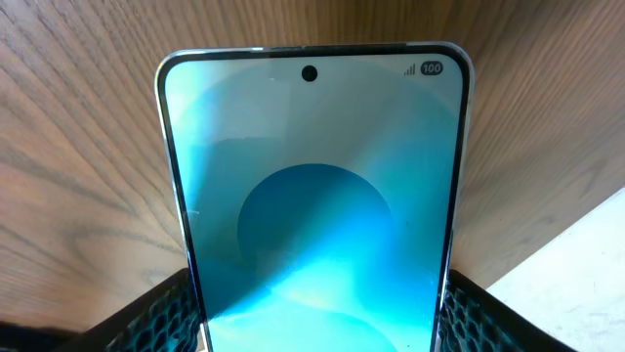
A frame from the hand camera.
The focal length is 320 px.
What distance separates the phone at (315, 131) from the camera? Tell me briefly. Somewhere near 7.4 centimeters.
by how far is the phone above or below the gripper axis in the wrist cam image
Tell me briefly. Looks like 4.9 centimeters up.
